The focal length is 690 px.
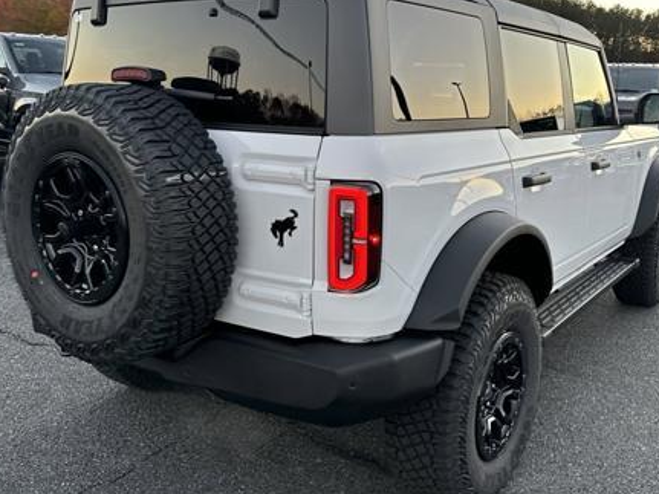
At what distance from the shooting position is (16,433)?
10.4 ft

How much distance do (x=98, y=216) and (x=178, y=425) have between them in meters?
1.34

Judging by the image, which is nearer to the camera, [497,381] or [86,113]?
[86,113]

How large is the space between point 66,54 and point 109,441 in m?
1.73

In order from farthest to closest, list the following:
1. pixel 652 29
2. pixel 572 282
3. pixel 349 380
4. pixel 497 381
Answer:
pixel 652 29
pixel 572 282
pixel 497 381
pixel 349 380

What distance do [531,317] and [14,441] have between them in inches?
89.3

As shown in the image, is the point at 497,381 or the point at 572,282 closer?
the point at 497,381

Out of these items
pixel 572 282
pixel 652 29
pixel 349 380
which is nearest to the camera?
pixel 349 380

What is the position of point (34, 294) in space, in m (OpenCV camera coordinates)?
(-1.02, 0.16, 2.47)

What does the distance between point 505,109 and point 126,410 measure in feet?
7.35

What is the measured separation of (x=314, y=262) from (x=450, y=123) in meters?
0.79

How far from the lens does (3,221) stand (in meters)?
2.57

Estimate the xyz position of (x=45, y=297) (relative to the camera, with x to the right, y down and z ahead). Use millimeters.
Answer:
(-977, 171, 2447)

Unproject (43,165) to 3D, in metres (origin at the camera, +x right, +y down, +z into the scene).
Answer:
(-0.95, -0.27, 2.35)

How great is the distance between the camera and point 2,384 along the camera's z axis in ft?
11.9

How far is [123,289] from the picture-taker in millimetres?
2180

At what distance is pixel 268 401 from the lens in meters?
2.24

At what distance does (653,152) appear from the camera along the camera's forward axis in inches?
185

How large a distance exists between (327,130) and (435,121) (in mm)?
490

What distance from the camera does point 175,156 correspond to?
2.11 m

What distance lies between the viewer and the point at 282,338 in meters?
2.28

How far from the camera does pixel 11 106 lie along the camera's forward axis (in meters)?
9.22

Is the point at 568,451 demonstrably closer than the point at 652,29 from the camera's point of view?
Yes
